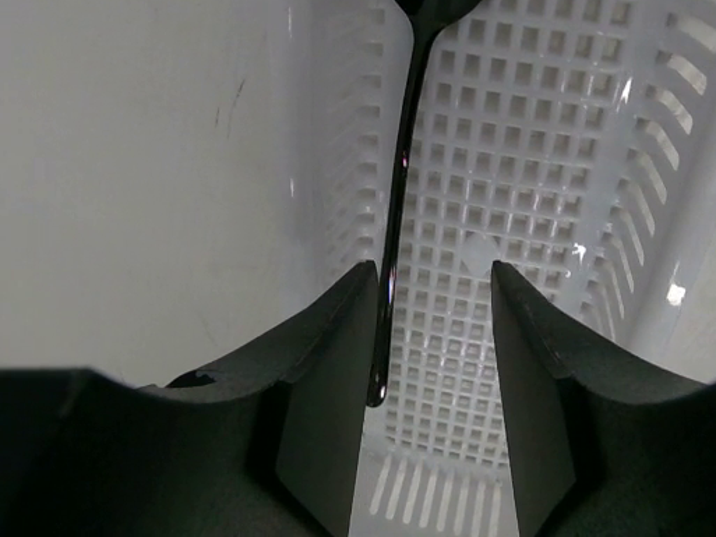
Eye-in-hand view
Give me the range from the camera to the black spoon seen at (411, 105). Give it in centimeters.
16.3
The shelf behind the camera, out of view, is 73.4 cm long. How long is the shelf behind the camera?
The shelf is 73.4 cm long.
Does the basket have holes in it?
Yes, it does.
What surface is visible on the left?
A plain, pale surface.
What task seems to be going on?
Picking up or placing a utensil.
